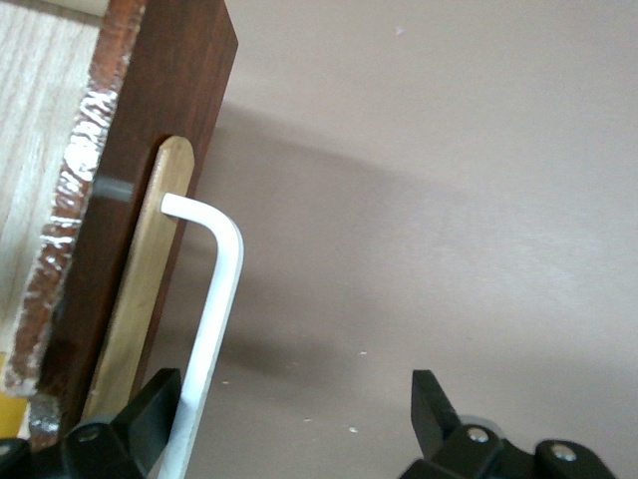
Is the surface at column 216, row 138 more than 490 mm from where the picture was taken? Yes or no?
no

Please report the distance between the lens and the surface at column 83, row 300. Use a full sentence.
The surface at column 83, row 300 is at a depth of 113 mm.

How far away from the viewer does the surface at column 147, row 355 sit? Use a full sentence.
The distance between the lens and the surface at column 147, row 355 is 176 mm.

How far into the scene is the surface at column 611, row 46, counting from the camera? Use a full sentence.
Along the camera's viewing axis, the surface at column 611, row 46 is 274 mm out.

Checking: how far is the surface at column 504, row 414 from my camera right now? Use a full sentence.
As far as I can tell, the surface at column 504, row 414 is 265 mm from the camera.

